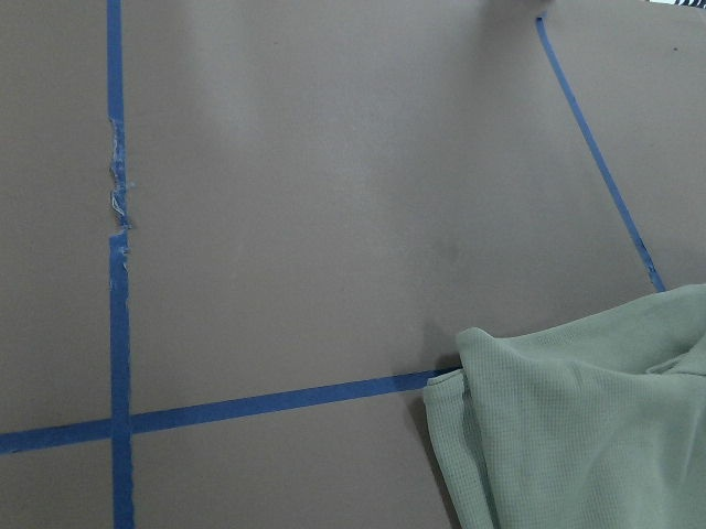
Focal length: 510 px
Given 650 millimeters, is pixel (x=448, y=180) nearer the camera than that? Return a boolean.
True
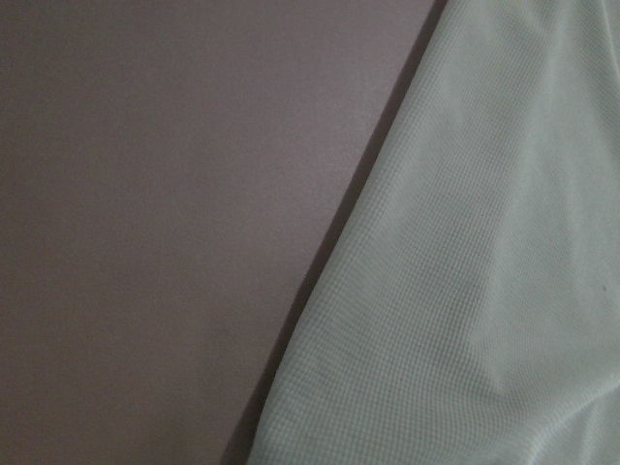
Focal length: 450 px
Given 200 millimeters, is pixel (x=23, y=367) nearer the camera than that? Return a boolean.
True
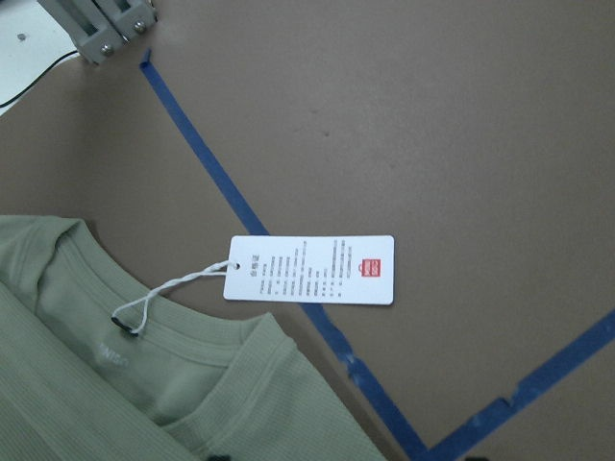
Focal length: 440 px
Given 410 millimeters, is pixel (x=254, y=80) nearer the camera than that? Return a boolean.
True
